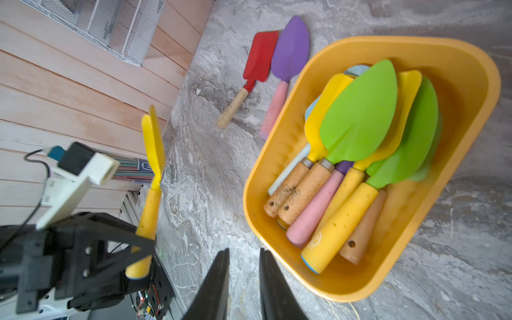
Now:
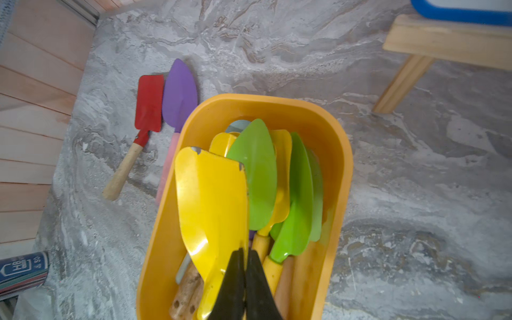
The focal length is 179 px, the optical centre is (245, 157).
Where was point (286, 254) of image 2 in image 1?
[386, 182]
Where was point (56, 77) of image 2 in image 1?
[182, 36]
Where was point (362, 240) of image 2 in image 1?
[474, 195]
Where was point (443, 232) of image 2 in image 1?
out of view
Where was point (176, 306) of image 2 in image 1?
[271, 204]
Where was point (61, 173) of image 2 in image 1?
[178, 110]
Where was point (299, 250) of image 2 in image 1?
[402, 179]
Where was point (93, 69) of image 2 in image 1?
[211, 30]
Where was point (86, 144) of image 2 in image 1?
[199, 89]
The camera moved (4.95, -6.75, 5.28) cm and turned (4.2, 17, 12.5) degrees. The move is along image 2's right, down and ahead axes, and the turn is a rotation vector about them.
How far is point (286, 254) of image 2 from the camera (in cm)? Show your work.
Match in image 1: (386, 182)
Lens distortion: small, but non-square pixels can throw off triangulation
Depth ~ 15.9 cm
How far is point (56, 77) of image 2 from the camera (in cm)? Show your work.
Match in image 1: (182, 36)
Lens distortion: small, but non-square pixels can throw off triangulation
Depth ~ 47.1 cm
